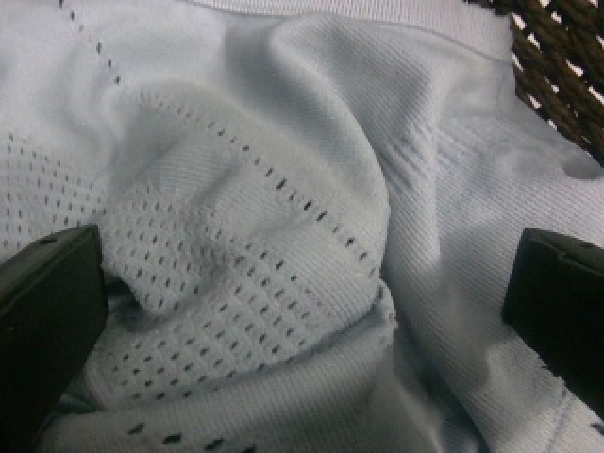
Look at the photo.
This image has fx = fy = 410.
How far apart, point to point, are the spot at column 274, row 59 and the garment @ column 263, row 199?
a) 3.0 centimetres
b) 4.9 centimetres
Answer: b)
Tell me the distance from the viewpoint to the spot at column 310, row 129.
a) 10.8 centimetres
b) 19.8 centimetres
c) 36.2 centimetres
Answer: a)
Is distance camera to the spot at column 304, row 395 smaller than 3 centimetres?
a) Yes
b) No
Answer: b)
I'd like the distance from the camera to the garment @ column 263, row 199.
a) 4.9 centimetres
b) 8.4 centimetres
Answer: b)
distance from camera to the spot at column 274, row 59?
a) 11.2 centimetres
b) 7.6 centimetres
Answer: a)
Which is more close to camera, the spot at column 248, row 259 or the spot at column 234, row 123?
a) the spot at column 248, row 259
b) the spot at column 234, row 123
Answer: a)
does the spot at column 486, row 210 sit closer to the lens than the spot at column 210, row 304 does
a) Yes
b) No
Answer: b)
